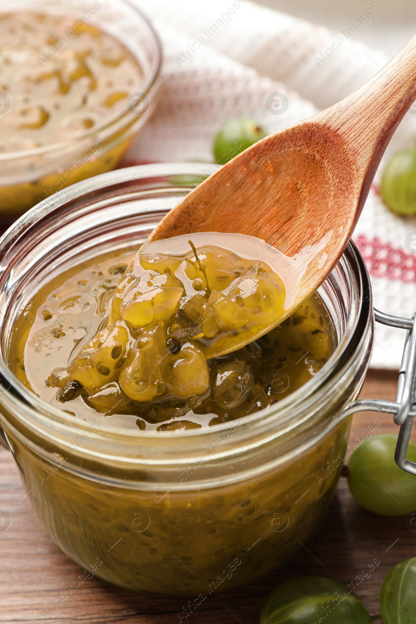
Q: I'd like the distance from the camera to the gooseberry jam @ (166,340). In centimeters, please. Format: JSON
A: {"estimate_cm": 22.6}
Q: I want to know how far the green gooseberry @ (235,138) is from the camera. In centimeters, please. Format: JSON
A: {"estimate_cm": 33.4}
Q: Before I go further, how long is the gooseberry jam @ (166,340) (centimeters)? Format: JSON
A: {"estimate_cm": 7.4}
